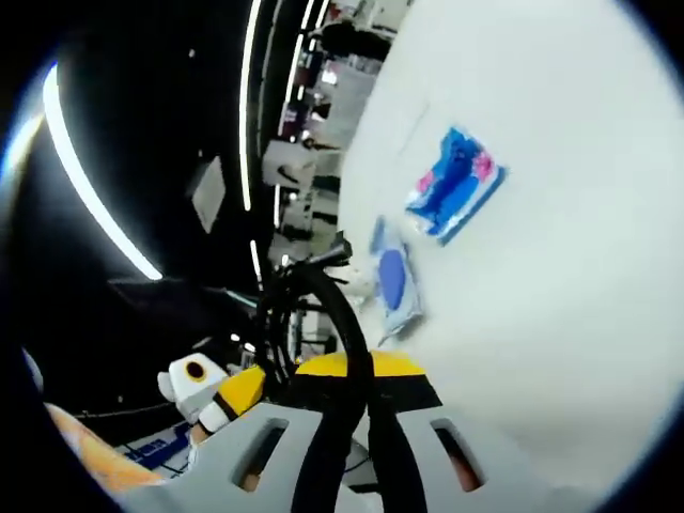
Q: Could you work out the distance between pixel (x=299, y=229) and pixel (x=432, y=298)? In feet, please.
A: 15.3 feet
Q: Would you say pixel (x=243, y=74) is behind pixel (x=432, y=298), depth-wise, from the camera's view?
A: yes
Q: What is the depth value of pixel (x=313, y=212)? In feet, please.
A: 14.6 feet
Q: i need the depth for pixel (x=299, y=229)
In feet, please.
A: 15.5 feet
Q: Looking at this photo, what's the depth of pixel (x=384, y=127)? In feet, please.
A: 1.9 feet
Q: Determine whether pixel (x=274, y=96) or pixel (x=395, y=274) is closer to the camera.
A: pixel (x=395, y=274)
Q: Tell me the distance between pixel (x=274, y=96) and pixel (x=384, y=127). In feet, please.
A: 15.1 feet
